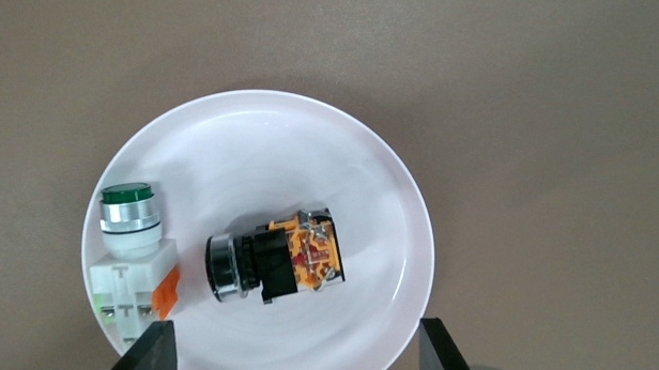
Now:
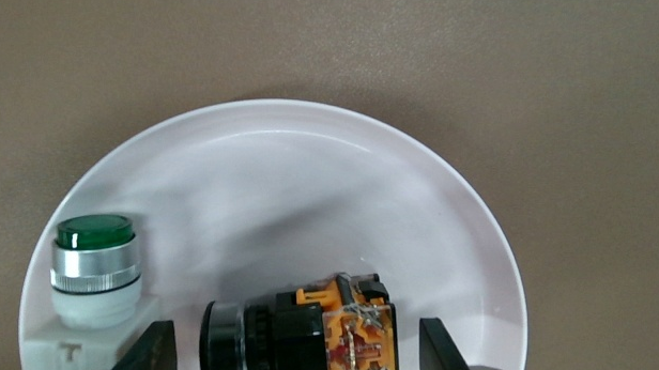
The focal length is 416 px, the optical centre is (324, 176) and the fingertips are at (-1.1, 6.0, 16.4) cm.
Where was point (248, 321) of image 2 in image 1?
[237, 245]
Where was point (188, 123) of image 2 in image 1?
[184, 112]
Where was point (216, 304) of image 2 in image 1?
[214, 237]
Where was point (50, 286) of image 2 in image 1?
[101, 230]
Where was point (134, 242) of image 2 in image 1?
[154, 198]
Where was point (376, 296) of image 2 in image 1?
[324, 219]
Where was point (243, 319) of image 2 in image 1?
[233, 245]
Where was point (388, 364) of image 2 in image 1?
[335, 263]
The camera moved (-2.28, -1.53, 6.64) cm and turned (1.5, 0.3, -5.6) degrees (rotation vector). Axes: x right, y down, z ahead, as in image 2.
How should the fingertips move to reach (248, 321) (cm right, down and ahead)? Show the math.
Match in image 1: (237, 245)
Lens distortion: small
Without the rotation = (237, 245) rotated by (-1.5, -0.3, 5.6) degrees = (227, 247)
Parallax in y = 247 − 321 = -74 px
Pixels from centre = 247 − 176 = 71 px
Depth = (focal length × move down − pixels from centre × move ahead) ÷ parallax = (416 × (-1.53) − 71 × 6.64) ÷ (-74) = (-636.48 − 471.44) ÷ (-74) = -1107.92 ÷ (-74) = 15.0 cm
Right of the camera = (x − centre x) × depth ÷ focal length = (248 − 324) × 15.0 ÷ 416 = -2.7 cm
Down from the camera = (y − centre y) × depth ÷ focal length = (321 − 176) × 15.0 ÷ 416 = 5.2 cm
From the fingertips = (right, down, depth) − fingertips = (-2.7, 5.2, 15.0) − (-1.1, 6.0, 16.4) = (-1.6, -0.8, -1.4) cm
If I closed now, would that point be between the fingertips? yes
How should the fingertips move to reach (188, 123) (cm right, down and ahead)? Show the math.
Match in image 1: (184, 112)
Lens distortion: small
Without the rotation = (184, 112) rotated by (-1.5, -0.3, 5.6) degrees = (189, 110)
Parallax in y = 110 − 123 = -13 px
Pixels from centre = 110 − 176 = -66 px
Depth = (focal length × move down − pixels from centre × move ahead) ÷ parallax = (416 × (-1.53) − (-66) × 6.64) ÷ (-13) = (-636.48 − (-438.24)) ÷ (-13) = -198.24 ÷ (-13) = 15.2 cm
Right of the camera = (x − centre x) × depth ÷ focal length = (188 − 324) × 15.2 ÷ 416 = -5.0 cm
Down from the camera = (y − centre y) × depth ÷ focal length = (123 − 176) × 15.2 ÷ 416 = -1.9 cm
From the fingertips = (right, down, depth) − fingertips = (-5.0, -1.9, 15.2) − (-1.1, 6.0, 16.4) = (-3.9, -7.9, -1.2) cm
If I closed now, would that point be between the fingertips? no
